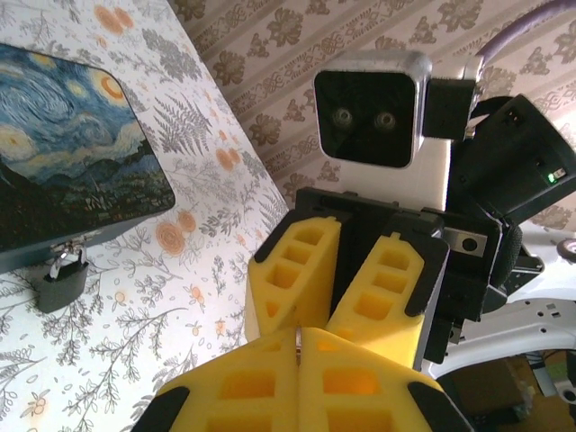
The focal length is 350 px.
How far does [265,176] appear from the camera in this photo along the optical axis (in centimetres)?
68.0

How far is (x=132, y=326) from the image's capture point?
0.30 metres

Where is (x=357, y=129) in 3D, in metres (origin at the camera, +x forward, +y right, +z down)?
(0.144, 0.027, -0.036)

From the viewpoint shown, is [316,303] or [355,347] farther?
[316,303]

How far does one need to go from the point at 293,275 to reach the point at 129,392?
0.734ft

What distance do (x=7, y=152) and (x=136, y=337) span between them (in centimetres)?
17.4

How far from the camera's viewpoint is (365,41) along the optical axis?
63.2cm

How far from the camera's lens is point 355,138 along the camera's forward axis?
0.15m

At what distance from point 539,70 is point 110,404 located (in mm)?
754

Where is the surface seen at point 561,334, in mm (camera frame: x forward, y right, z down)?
(380, 296, 129)

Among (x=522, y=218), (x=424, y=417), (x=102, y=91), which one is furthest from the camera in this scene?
(x=102, y=91)

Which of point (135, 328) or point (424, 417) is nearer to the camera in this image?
point (424, 417)

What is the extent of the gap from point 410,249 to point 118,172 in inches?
8.48

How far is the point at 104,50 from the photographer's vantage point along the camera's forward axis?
41.9cm

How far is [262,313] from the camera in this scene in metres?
0.11

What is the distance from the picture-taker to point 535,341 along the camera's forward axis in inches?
15.52

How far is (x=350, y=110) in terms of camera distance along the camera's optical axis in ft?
0.46
